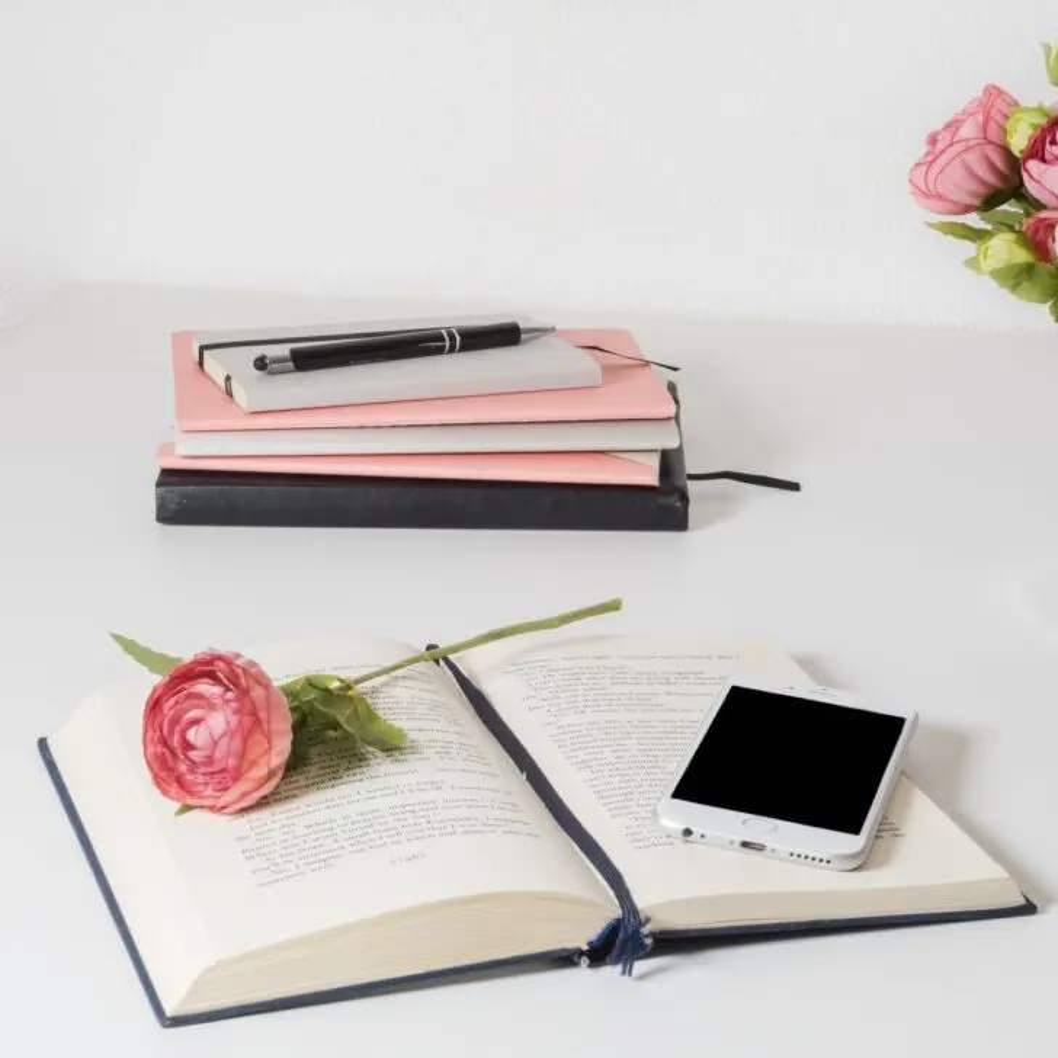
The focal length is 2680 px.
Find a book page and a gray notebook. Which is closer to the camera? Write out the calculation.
Book page: pixel (358, 818), depth ~ 81.5 cm
Gray notebook: pixel (387, 377), depth ~ 111.5 cm
Depths: 81.5 < 111.5
Answer: book page
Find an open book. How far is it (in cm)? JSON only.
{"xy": [470, 829], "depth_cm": 81.2}
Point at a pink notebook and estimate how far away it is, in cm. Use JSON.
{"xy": [446, 467], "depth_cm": 110.7}
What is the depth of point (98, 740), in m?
0.865
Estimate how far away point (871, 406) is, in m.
1.302
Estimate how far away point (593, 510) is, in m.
1.114
